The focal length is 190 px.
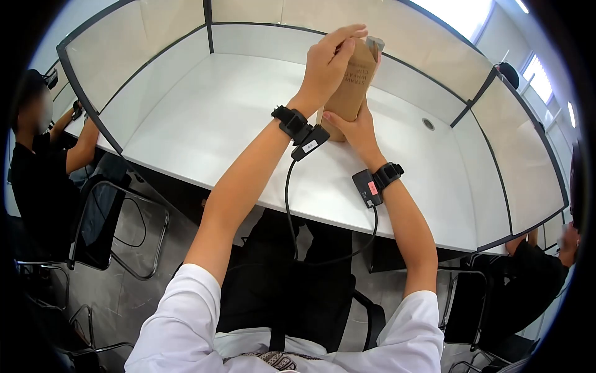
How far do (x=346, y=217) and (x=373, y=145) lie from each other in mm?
149

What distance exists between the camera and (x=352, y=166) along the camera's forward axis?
15.00 inches

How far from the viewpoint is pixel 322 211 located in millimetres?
336

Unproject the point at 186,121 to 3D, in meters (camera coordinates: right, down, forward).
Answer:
(-0.254, -0.148, 0.379)

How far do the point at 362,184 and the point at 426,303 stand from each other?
9.58 inches

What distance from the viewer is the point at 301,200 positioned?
0.34 m

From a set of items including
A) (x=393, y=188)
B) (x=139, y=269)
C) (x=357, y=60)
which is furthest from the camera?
(x=139, y=269)

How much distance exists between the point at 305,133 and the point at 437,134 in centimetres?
53.7

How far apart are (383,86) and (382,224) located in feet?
1.53

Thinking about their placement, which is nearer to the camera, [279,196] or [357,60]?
[357,60]

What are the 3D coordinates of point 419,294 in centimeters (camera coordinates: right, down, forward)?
(20.0, 17.5, 21.7)

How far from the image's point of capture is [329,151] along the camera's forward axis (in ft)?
1.28

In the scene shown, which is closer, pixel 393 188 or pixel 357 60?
pixel 357 60

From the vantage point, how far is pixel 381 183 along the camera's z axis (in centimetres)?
33.1

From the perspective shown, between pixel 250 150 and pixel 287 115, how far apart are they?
7.3 cm

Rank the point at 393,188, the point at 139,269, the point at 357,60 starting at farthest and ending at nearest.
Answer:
the point at 139,269 → the point at 393,188 → the point at 357,60

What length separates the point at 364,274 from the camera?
91.4cm

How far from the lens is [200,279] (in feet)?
0.64

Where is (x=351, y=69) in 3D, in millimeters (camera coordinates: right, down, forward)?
(87, -177, 244)

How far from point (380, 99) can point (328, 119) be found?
378 mm

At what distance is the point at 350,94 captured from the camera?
289 millimetres

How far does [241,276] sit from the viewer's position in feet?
1.36
